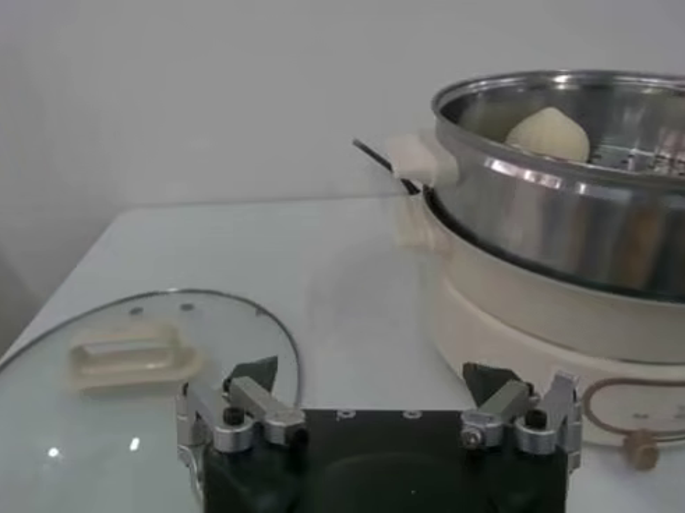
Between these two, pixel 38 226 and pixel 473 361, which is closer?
pixel 473 361

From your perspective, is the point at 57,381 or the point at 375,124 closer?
the point at 57,381

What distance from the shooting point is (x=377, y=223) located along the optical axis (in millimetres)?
652

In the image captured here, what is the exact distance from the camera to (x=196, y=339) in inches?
17.73

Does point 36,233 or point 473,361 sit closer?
point 473,361

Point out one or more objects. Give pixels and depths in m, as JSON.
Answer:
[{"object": "steamer", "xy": [595, 209], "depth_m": 0.235}]

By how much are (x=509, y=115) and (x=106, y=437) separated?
0.45 m

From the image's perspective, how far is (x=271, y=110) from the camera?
0.65 metres

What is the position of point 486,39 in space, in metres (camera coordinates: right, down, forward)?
(0.192, -0.289, 0.608)

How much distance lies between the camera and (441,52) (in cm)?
61.5

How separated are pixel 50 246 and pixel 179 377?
49.7cm

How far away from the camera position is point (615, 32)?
60.8cm

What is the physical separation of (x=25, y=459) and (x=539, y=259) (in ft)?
1.29

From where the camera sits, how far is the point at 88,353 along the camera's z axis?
1.209 feet

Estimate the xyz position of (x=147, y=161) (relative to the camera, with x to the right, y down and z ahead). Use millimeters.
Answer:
(-287, -140, 676)

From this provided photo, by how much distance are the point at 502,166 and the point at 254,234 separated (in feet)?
1.40

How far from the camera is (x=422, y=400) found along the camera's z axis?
1.283 ft

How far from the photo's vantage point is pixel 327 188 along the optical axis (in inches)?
28.15
